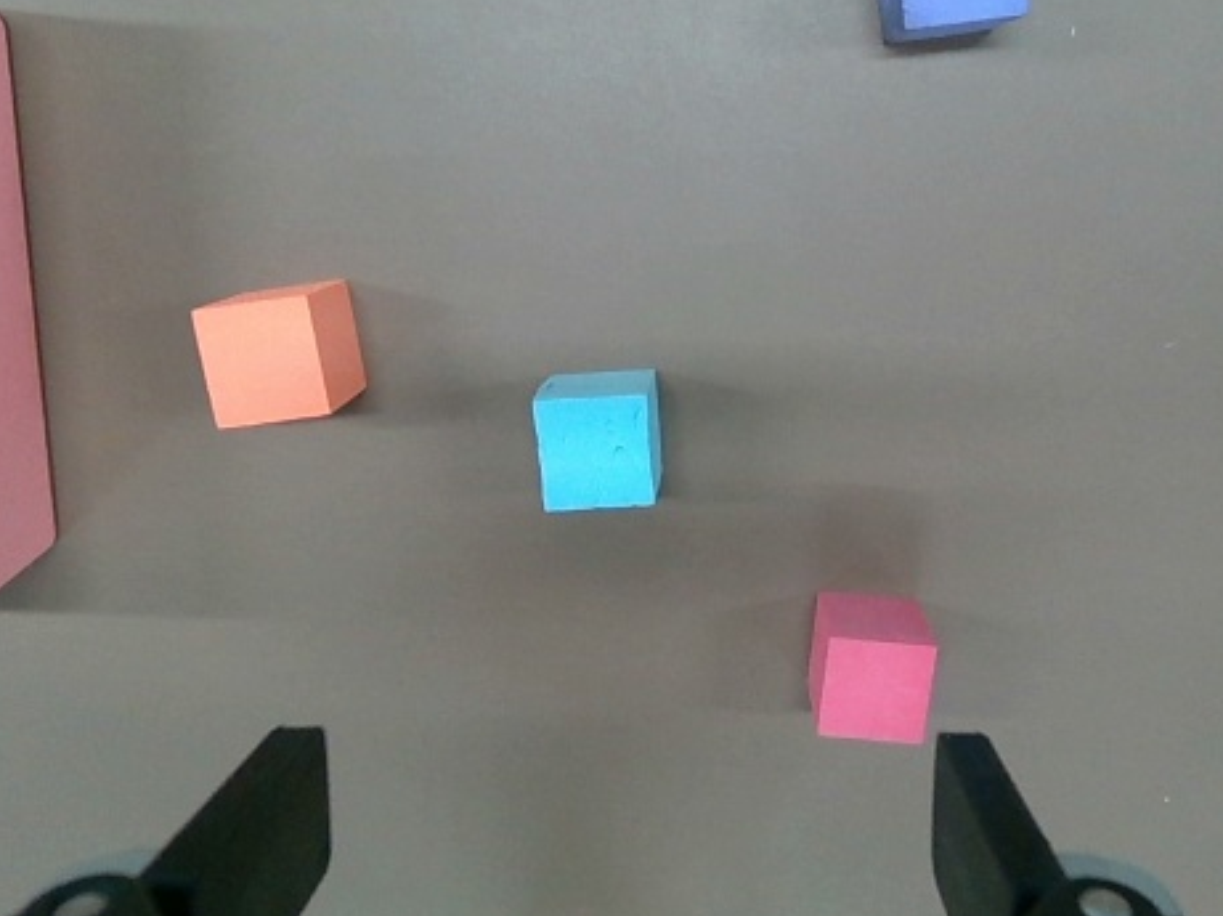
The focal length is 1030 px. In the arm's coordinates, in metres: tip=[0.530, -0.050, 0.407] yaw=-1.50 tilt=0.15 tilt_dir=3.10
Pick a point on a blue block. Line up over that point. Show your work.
Blue block: pixel (595, 420)
Going straight down, the gripper lands at: (693, 304)
Gap right in the picture ~ -0.049 m
Gap up in the picture ~ -0.047 m
Picture right, in the arm's axes = (cos(yaw), sin(yaw)) = (cos(-1.50), sin(-1.50)) = (0.071, -0.997)
Picture up, in the arm's axes = (-sin(yaw), cos(yaw)) = (0.997, 0.071)
Move = gap right * picture right + gap up * picture up = -0.049 * (0.071, -0.997) + (-0.047) * (0.997, 0.071) = (-0.050, 0.046) m
New position = tip + move = (0.530, -0.050) + (-0.050, 0.046) = (0.480, -0.004) m
Length of the move = sqrt((-0.050)**2 + 0.046**2) = 0.068 m
Lined up already (within 0.02 m)? 0.068 >= 0.02, so no
